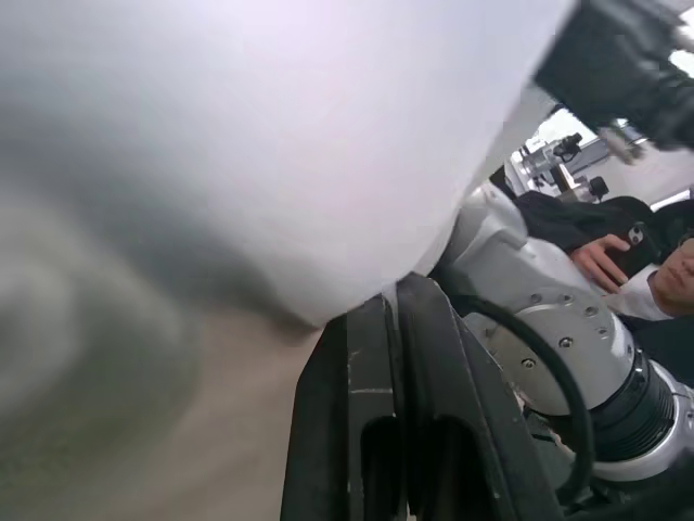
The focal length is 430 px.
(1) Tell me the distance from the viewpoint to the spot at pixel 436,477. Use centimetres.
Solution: 6.1 cm from the camera.
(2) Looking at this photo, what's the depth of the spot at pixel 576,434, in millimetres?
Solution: Close to 196 mm.
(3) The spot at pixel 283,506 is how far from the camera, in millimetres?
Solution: The depth is 56 mm.
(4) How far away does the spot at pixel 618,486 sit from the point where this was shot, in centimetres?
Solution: 21.2 cm from the camera.
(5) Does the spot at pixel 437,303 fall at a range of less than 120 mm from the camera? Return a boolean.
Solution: True
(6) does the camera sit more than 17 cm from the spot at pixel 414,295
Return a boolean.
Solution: False
